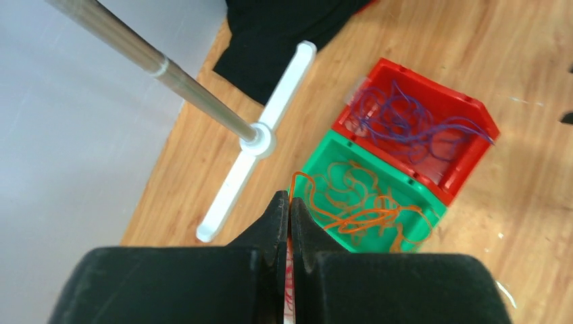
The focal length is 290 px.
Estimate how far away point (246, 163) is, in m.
0.482
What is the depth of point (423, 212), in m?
0.376
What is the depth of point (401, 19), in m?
0.476
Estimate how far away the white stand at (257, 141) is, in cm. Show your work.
Actual span ≈ 37.1 cm
Edge pixels: (199, 239), (315, 47)
Span in pixels = √((315 - 199)² + (239 - 47)²) = 224 px
Depth = focal length · actual span / span in pixels = 290 · 37.1 / 224 = 48.0 cm
